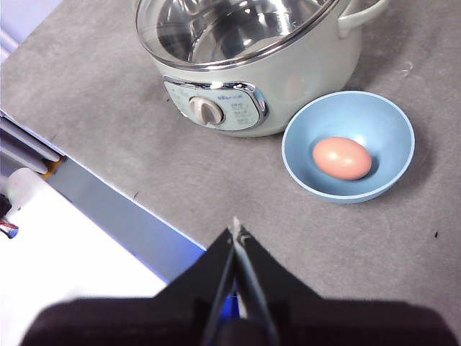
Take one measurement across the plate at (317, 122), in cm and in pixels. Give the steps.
True span ≈ 12.0 cm
Opposite edges: (307, 104), (390, 187)
Apparent span = √((390 − 307)² + (187 − 104)²) = 117 px
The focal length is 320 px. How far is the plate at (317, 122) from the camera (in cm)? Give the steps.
Distance from the camera = focal length × true span / apparent span = 320 × 12.0 / 117 = 32.8 cm
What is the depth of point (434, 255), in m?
0.293
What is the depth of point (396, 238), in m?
0.309
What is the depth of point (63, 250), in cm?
42.2
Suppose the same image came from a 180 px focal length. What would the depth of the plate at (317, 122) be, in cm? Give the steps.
Distance from the camera = focal length × true span / apparent span = 180 × 12.0 / 117 = 18.5 cm
